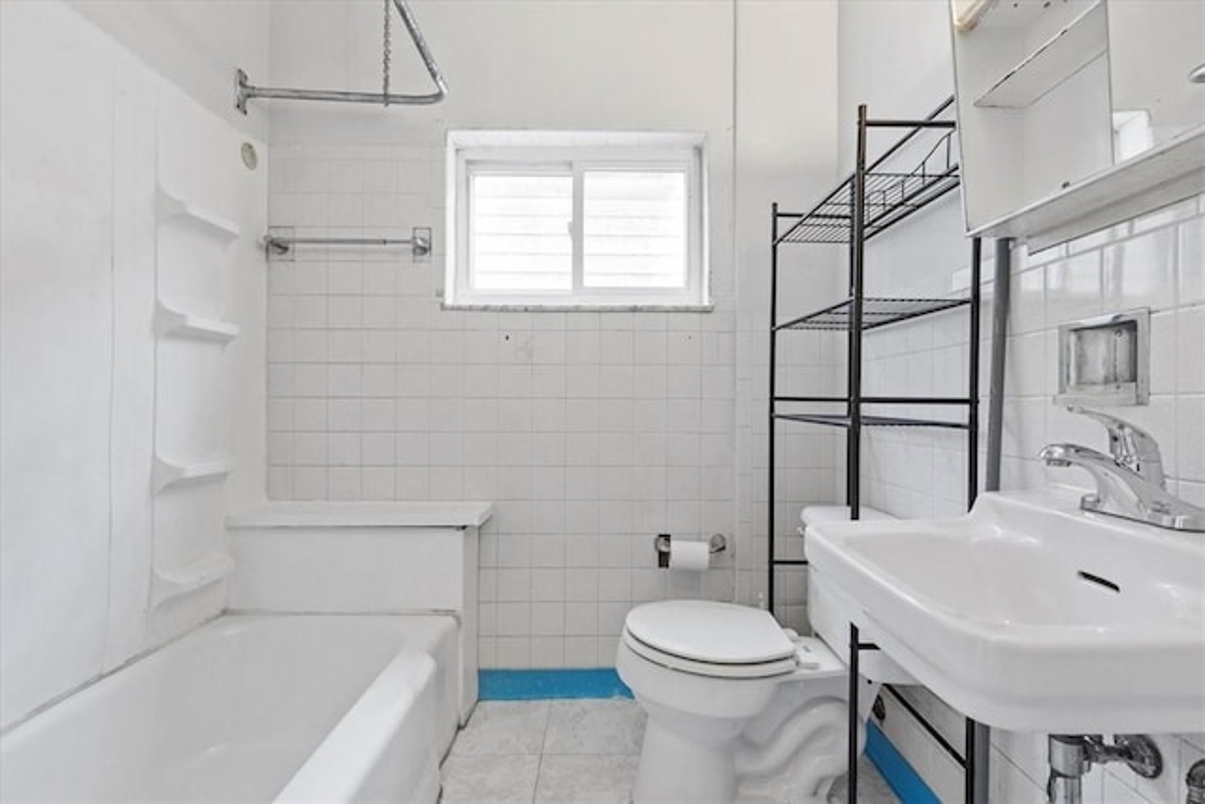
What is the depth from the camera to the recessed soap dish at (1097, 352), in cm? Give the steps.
Edges: (1103, 315), (1103, 407)
Actual size parallel to the image plane ≈ 14.2 cm
Apparent size = 407 − 315 = 92 px
Focal length ≈ 570 px
Distance from the camera = focal length × actual size / apparent size = 570 × 14.2 / 92 = 88.0 cm
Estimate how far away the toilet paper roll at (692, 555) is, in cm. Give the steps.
Edges: (669, 555), (711, 555)
Actual size parallel to the image plane ≈ 13.5 cm
Apparent size = 711 − 669 = 42 px
Distance from the camera = focal length × actual size / apparent size = 570 × 13.5 / 42 = 183.2 cm
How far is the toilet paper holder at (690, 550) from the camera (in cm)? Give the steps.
Edges: (653, 548), (727, 547)
Actual size parallel to the image plane ≈ 24.4 cm
Apparent size = √((727 − 653)² + (548 − 547)²) = 74 px
Distance from the camera = focal length × actual size / apparent size = 570 × 24.4 / 74 = 187.9 cm
